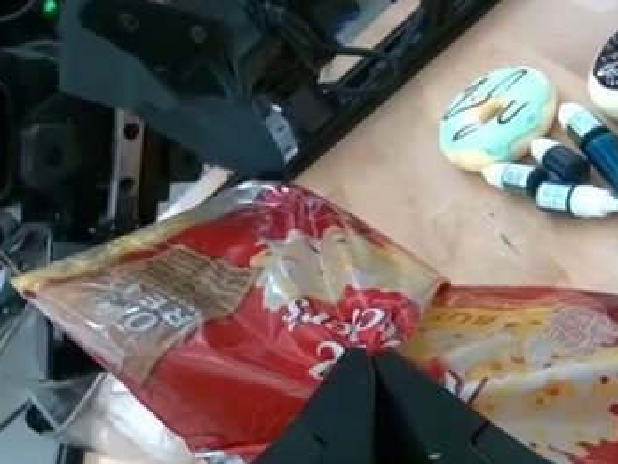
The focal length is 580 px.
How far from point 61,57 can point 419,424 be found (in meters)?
0.15

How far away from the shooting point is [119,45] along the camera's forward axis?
0.575 feet

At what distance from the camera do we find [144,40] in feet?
0.60

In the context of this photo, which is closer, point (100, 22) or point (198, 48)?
point (100, 22)

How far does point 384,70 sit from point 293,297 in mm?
469

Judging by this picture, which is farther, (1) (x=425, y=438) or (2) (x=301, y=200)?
(2) (x=301, y=200)

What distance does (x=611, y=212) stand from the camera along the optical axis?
12.32 inches

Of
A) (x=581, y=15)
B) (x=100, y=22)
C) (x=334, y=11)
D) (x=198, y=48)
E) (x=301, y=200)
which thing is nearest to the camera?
(x=301, y=200)

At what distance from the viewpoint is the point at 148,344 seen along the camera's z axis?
4.60 inches

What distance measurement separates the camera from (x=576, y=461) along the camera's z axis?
114 millimetres

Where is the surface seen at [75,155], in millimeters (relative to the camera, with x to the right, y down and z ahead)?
(-83, -27, 206)

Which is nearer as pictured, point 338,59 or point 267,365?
point 267,365

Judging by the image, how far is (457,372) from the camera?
120mm

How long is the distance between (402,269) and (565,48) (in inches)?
14.33

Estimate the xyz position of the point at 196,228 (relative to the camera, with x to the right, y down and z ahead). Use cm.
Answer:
(-2.8, -0.1, 14.4)

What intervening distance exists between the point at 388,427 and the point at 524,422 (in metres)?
0.05

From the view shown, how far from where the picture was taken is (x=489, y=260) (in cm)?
35.1

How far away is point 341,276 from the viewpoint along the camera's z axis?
0.433ft

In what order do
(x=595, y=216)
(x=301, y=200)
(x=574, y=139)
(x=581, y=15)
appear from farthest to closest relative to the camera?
(x=581, y=15) > (x=574, y=139) > (x=595, y=216) > (x=301, y=200)

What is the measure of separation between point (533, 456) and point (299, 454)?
0.088 ft

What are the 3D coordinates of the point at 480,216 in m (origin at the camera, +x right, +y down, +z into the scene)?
(0.113, -0.010, 0.381)

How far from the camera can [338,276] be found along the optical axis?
0.433 ft
